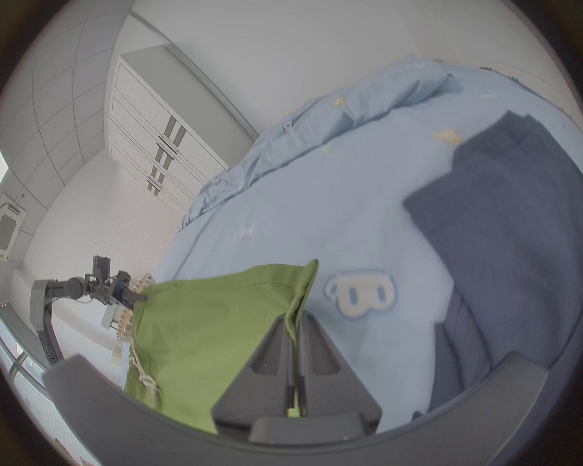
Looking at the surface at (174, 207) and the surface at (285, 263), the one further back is the surface at (174, 207).
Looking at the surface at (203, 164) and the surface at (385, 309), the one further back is the surface at (203, 164).
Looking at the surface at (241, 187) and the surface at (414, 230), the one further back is the surface at (241, 187).
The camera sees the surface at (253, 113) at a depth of 47.7 inches.
